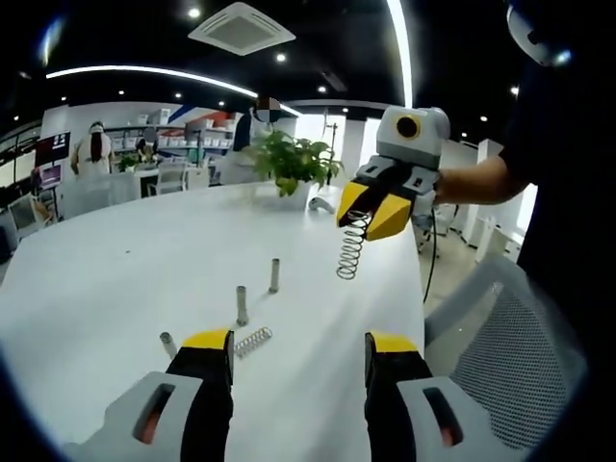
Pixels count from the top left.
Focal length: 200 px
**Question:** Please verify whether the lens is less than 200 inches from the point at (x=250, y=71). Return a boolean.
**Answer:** True

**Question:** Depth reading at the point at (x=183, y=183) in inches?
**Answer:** Close to 97.0 inches.

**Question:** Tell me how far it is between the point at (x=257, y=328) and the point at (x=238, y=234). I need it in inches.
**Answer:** Straight line: 13.0 inches.

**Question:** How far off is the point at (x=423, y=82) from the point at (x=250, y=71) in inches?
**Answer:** The distance is about 139.3 inches.

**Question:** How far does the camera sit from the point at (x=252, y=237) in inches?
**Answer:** I'd say 20.4 inches.

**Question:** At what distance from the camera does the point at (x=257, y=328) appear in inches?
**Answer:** I'd estimate 9.4 inches.

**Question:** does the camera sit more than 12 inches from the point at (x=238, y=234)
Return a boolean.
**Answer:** True

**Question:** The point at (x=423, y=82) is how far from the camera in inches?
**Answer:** It's 94.8 inches away.

